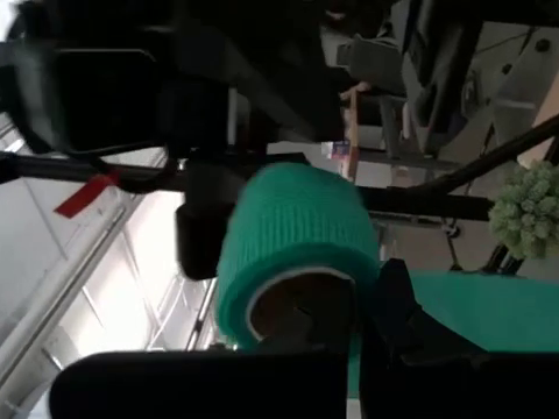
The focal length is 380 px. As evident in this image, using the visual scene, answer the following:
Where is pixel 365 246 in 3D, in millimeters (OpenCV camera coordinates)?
(22, 9, 93)

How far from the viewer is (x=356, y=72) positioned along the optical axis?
93.73 inches

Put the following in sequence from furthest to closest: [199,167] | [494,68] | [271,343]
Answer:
[494,68] → [199,167] → [271,343]

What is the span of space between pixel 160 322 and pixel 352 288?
4.66 m

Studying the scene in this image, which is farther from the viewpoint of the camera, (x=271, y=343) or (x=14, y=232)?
(x=14, y=232)

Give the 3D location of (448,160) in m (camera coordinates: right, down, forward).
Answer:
(1.351, -0.394, 2.879)

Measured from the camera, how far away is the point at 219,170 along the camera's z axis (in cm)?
14.9

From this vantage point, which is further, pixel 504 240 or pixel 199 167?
pixel 504 240

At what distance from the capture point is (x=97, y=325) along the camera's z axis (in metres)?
3.42

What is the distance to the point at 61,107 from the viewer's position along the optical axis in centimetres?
14.7

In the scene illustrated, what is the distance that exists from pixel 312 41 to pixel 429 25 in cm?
87.0

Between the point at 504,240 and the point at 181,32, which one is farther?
the point at 504,240

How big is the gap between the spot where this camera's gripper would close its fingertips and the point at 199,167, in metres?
0.08

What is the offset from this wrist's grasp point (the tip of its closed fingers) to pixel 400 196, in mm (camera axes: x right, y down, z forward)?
(188, -42, 528)

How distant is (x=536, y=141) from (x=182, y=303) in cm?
449.4

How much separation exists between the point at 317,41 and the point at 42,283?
125.71 inches

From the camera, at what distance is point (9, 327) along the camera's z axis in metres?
2.52

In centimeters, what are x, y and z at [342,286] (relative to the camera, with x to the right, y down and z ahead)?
(1.4, 1.7, 8.3)

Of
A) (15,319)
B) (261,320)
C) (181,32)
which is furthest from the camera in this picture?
(15,319)

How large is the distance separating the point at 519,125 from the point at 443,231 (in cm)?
130.3

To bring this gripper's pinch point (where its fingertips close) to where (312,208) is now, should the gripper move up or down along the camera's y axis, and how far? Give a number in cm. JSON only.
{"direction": "up", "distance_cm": 1.9}

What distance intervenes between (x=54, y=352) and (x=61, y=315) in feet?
1.50

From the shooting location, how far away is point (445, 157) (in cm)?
291.3

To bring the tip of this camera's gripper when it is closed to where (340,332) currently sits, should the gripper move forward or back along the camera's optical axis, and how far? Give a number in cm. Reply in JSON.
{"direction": "back", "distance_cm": 4.4}

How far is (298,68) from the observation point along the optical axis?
111 millimetres

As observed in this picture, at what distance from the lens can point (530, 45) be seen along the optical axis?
6.491 feet

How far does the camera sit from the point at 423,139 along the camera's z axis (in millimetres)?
1050
